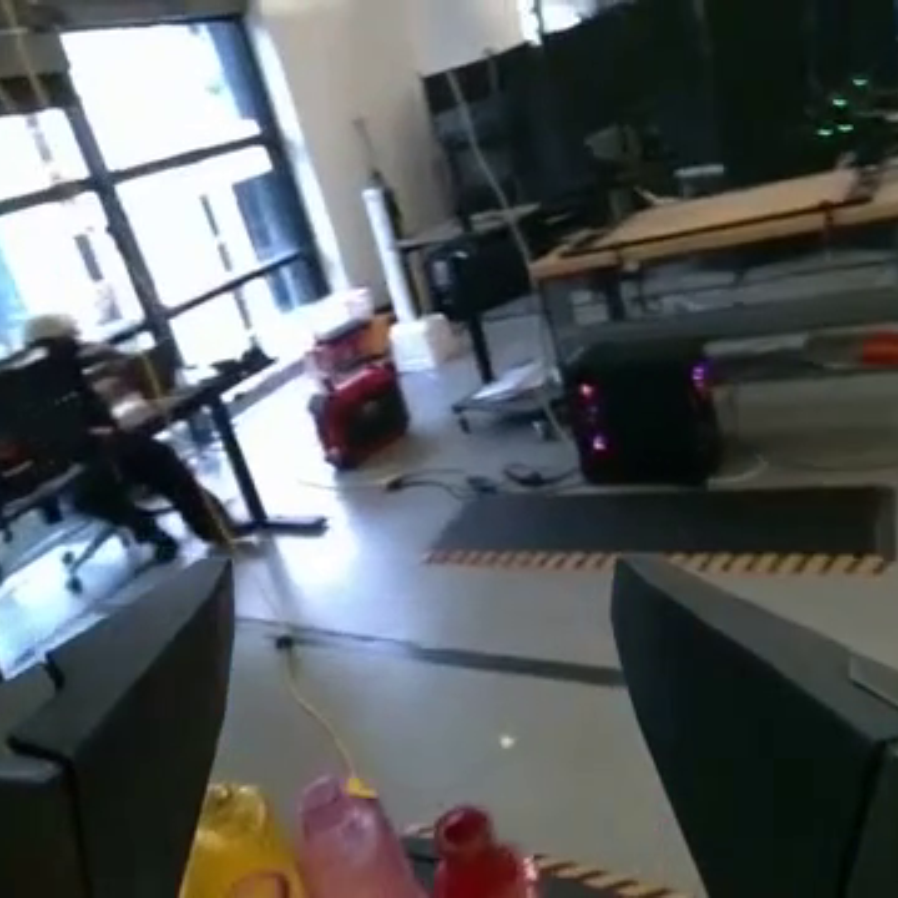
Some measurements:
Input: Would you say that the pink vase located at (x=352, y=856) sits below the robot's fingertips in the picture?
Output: Yes
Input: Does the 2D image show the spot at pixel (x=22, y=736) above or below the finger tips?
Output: Below
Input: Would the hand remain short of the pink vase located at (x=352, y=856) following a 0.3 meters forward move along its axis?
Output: No
